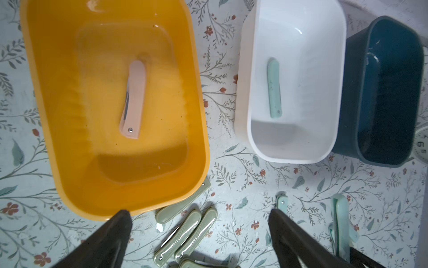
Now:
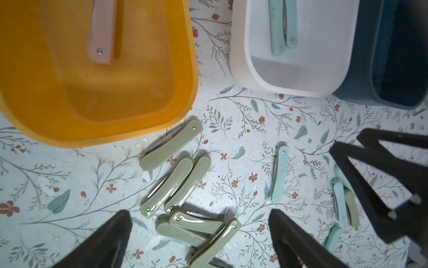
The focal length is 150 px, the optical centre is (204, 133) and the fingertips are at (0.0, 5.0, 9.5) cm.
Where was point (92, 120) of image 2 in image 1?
[118, 181]
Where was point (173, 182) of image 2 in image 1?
[183, 232]
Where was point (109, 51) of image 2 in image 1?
[137, 130]
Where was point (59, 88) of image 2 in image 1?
[94, 158]
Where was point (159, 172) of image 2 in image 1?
[171, 223]
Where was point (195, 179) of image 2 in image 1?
[203, 229]
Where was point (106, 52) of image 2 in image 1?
[135, 130]
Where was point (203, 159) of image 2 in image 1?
[210, 211]
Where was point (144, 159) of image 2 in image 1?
[159, 213]
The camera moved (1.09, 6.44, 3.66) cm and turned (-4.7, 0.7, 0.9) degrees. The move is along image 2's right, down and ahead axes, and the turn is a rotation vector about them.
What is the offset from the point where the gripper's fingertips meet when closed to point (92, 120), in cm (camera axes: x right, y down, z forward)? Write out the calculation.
Match in image 1: (118, 181)
Lens distortion: small, but non-square pixels can throw off triangulation
Depth by eye ≈ 18.6 cm
Right of the camera = (x - centre x) · depth / focal length = (92 - 204) · 18.6 / 150 = -13.9 cm
Down from the camera = (y - centre y) · depth / focal length = (120 - 133) · 18.6 / 150 = -1.6 cm
From the fingertips = (right, down, depth) - fingertips = (-13.9, -1.6, 18.6) - (0.0, 5.0, 9.5) = (-13.9, -6.6, 9.1) cm
Between the fingers? no
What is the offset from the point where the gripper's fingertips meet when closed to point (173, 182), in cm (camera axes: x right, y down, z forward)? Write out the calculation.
Match in image 1: (183, 232)
Lens distortion: small, but non-square pixels can throw off triangulation
Depth by eye ≈ 21.7 cm
Right of the camera ≈ -4.4 cm
Down from the camera ≈ 6.6 cm
From the fingertips = (right, down, depth) - fingertips = (-4.4, 6.6, 21.7) - (0.0, 5.0, 9.5) = (-4.4, 1.6, 12.2) cm
Between the fingers? no
